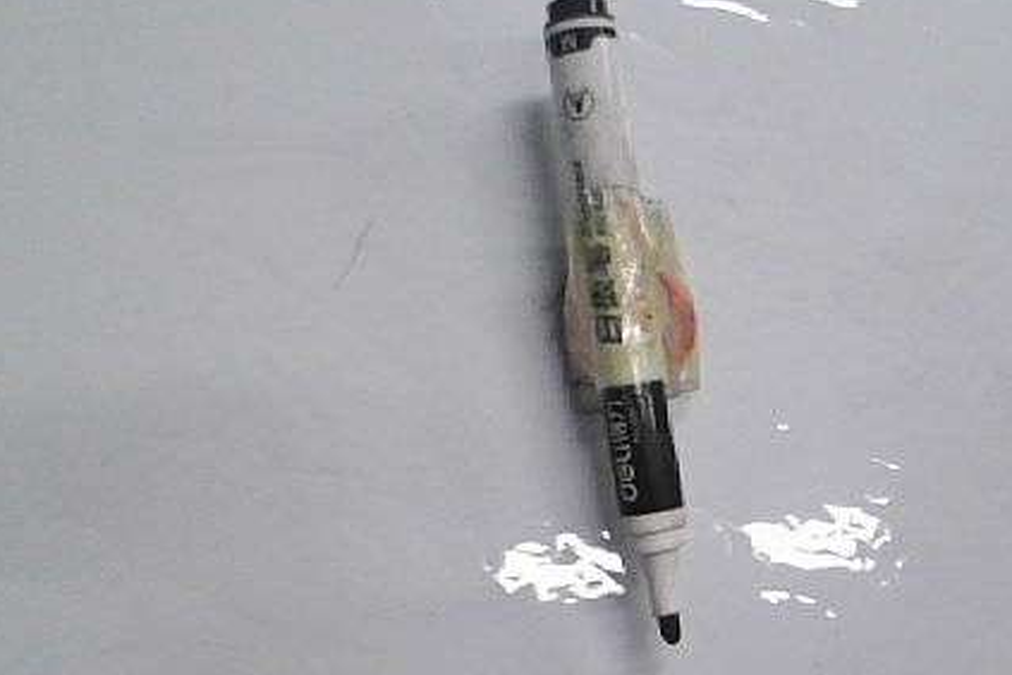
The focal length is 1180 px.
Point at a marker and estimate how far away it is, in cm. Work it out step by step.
Location: (613, 274)
Edges: (586, 325), (666, 311)
Apparent size = √((666 − 586)² + (325 − 311)²) = 81 px
Actual size ≈ 1.7 cm
Distance from the camera = focal length × actual size / apparent size = 1180 × 1.7 / 81 = 24.8 cm
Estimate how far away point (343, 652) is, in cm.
25.8
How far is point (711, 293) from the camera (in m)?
0.276
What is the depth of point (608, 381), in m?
0.248
